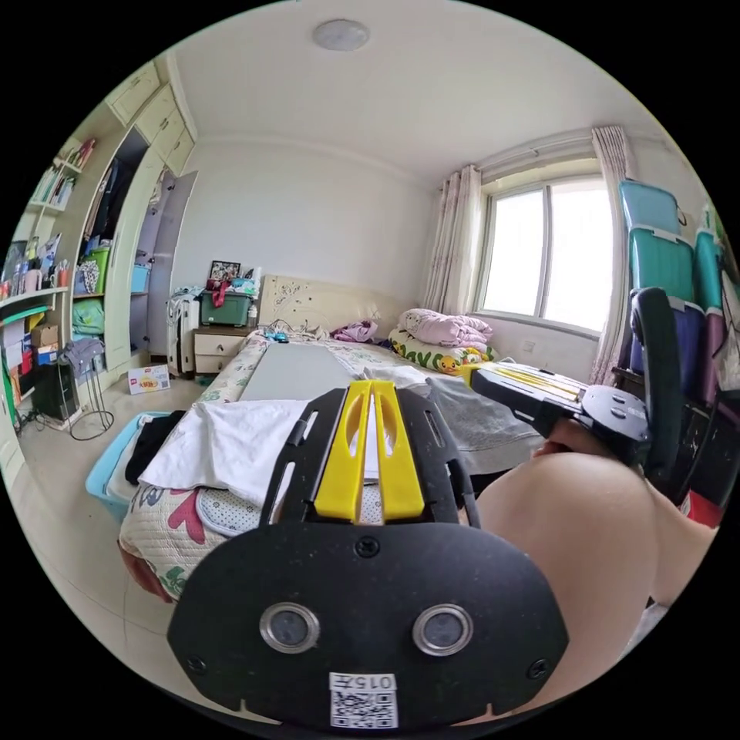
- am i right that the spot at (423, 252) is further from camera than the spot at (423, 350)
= Yes
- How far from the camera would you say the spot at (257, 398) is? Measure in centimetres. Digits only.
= 70
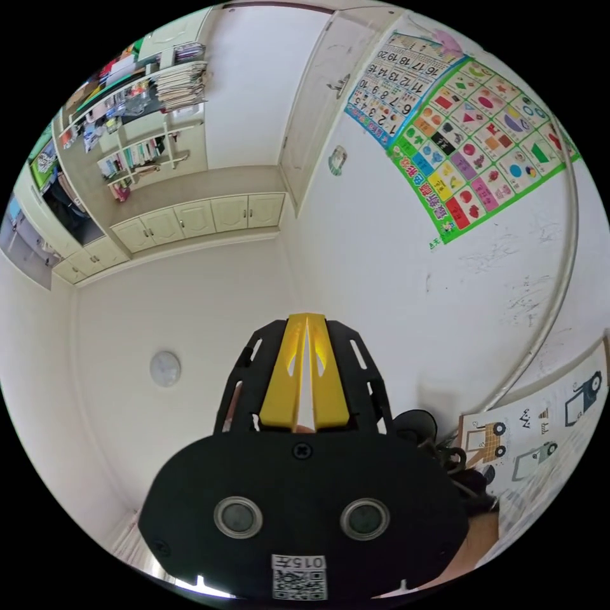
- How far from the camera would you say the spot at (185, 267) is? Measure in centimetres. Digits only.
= 246
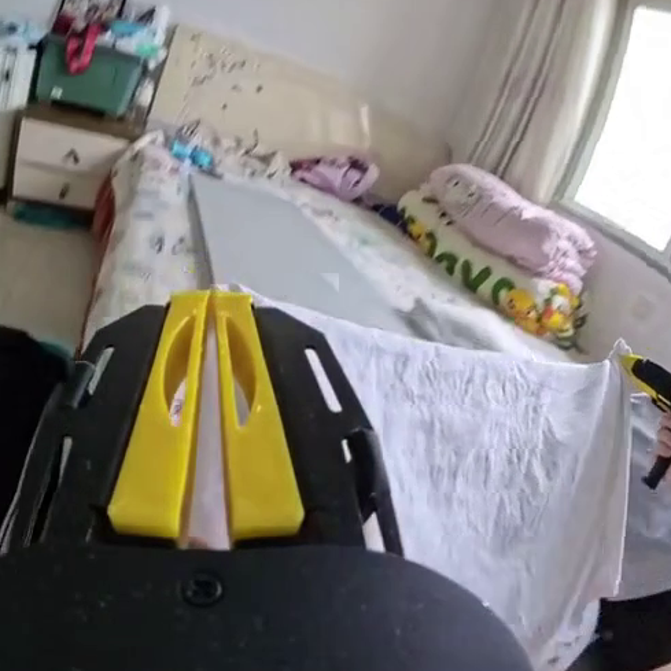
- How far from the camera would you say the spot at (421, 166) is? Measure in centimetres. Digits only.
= 279
